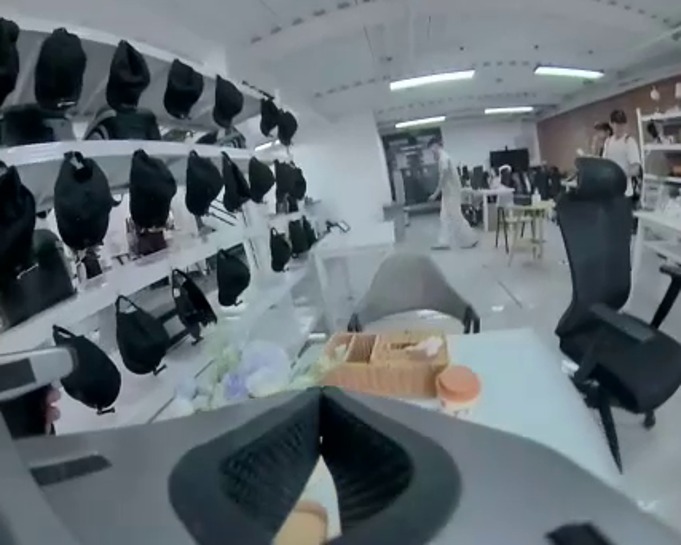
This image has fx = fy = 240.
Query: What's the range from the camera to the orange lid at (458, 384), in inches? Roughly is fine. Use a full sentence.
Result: The orange lid at (458, 384) lies at roughly 16 inches from the camera.
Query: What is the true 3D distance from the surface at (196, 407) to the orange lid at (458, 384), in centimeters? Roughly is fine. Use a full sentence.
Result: The distance from the surface at (196, 407) to the orange lid at (458, 384) is 43 centimeters.
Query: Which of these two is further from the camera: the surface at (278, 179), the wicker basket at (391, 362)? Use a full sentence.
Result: Between the surface at (278, 179) and the wicker basket at (391, 362), the more distant from the lens is the surface at (278, 179).
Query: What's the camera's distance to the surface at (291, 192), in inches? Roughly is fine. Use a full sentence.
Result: The camera sees the surface at (291, 192) at a depth of 64 inches.
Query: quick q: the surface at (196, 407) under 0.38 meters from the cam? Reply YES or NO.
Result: YES.
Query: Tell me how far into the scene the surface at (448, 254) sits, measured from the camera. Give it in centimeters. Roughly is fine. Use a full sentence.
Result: The surface at (448, 254) has a depth from the camera of 344 centimeters.
